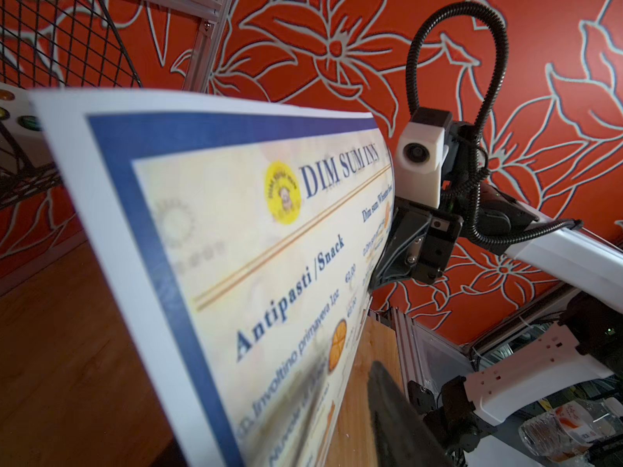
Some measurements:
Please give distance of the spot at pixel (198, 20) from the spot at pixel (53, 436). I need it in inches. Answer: About 24.8 inches.
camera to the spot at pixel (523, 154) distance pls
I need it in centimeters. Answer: About 55.9 centimeters.
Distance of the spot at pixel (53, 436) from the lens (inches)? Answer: About 11.6 inches.
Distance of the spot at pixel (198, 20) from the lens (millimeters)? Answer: About 486 millimeters.
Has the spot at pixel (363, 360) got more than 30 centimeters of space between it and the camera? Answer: Yes.
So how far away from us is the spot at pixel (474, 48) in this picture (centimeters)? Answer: About 48.3 centimeters.
